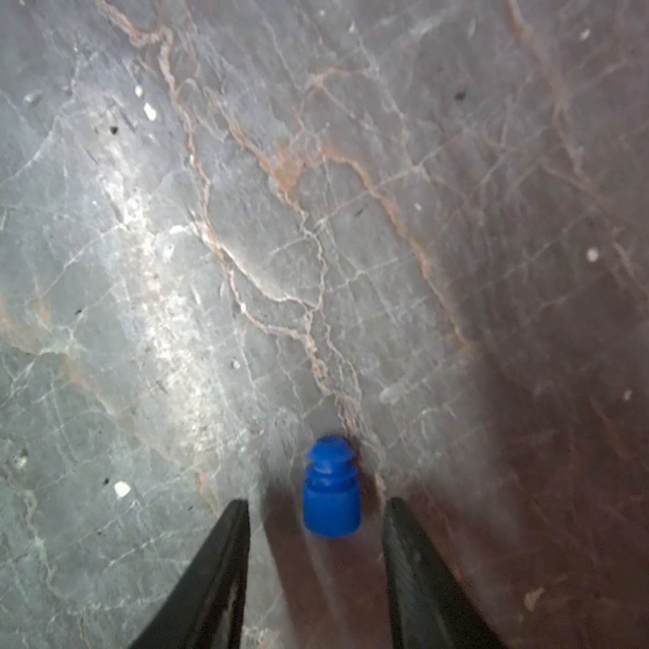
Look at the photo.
<question>What's the minimum gripper opening that fits around the blue stopper, in mm?</question>
<answer>14</answer>
<question>What distance is the blue stopper from the camera at, in mm?</question>
<answer>95</answer>
